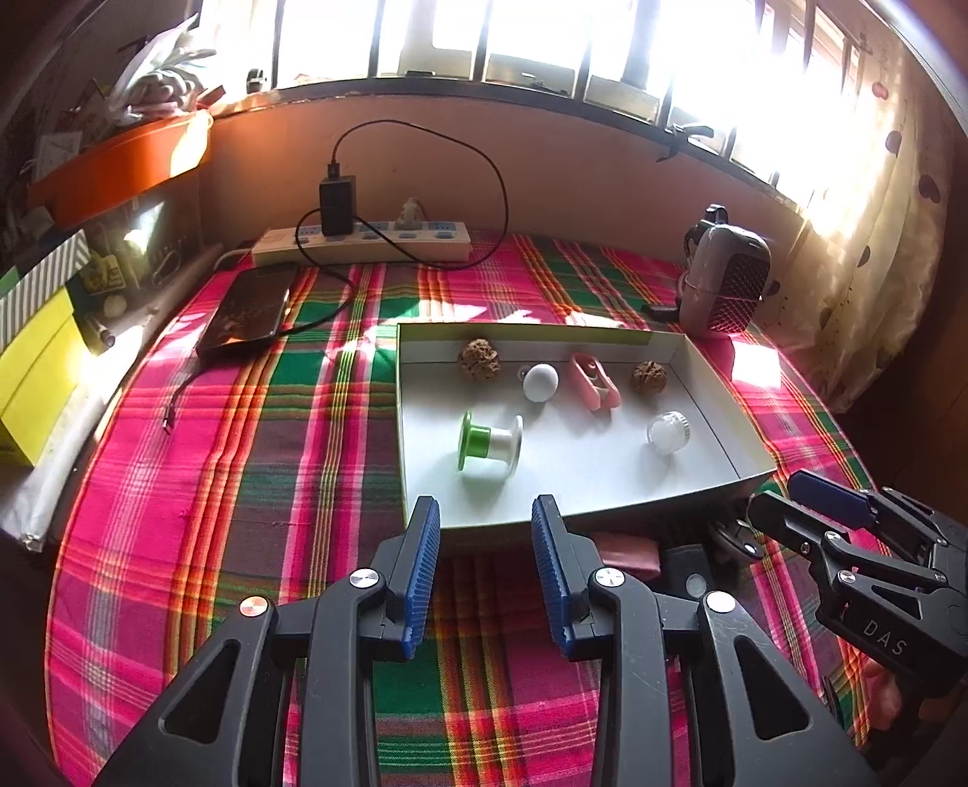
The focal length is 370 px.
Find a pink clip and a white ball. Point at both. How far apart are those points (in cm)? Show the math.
Pink clip: at (593, 384), depth ≈ 24.9 cm
White ball: at (542, 378), depth ≈ 24.1 cm
Gap in the image plane ≈ 3.7 cm
Depth gap = 24.9 − 24.1 = 0.8 cm
Distance = √(gap in the image plane² + depth gap²) = √(3.7² + 0.8²) = 3.8 cm
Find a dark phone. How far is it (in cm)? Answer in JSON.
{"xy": [247, 321], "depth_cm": 26.1}
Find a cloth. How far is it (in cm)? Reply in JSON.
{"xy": [270, 490], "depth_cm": 18.2}
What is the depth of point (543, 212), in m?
0.486
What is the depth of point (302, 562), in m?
0.159
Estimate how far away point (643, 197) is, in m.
0.469
